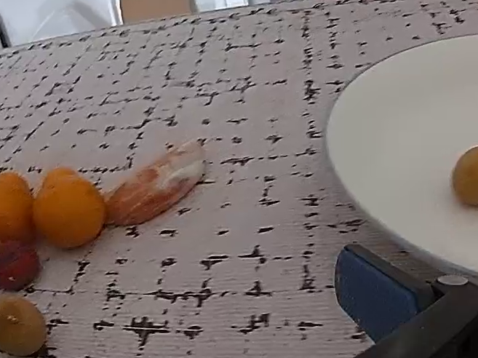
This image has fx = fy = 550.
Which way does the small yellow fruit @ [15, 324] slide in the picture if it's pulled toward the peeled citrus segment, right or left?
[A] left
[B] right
B
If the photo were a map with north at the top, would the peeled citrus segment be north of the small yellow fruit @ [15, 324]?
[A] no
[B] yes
B
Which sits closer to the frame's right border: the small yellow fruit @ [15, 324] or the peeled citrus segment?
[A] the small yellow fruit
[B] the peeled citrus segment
B
